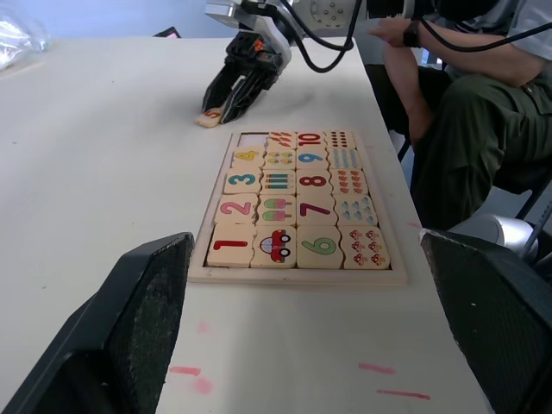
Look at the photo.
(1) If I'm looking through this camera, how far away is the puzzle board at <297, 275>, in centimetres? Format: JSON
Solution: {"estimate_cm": 20.8}
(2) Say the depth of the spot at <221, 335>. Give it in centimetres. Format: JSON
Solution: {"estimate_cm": 17.9}
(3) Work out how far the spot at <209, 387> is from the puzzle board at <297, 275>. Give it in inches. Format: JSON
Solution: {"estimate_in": 3.1}
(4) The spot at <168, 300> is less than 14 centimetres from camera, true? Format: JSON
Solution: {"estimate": true}
